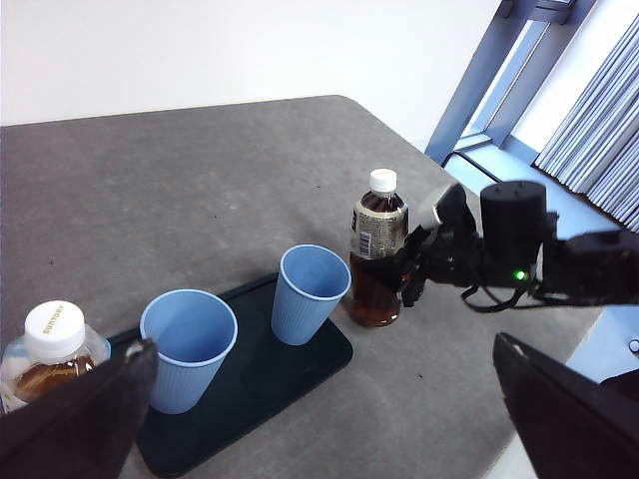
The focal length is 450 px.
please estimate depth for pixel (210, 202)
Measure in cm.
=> 71.8
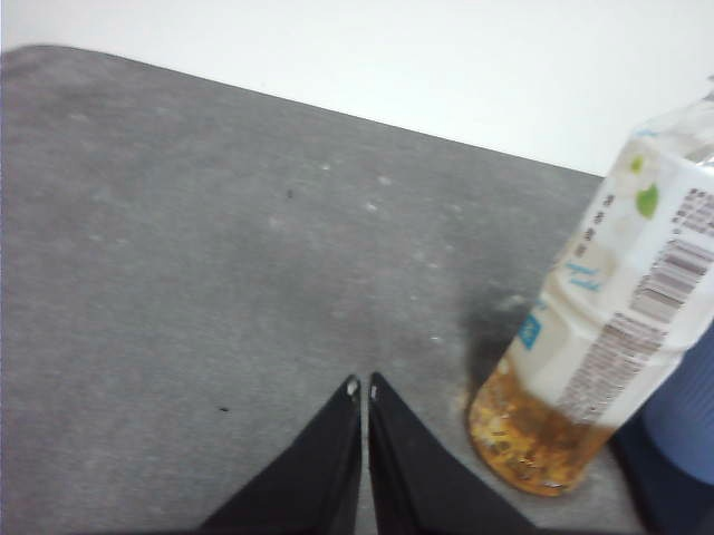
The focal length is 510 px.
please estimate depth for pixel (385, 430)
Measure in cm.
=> 9.2
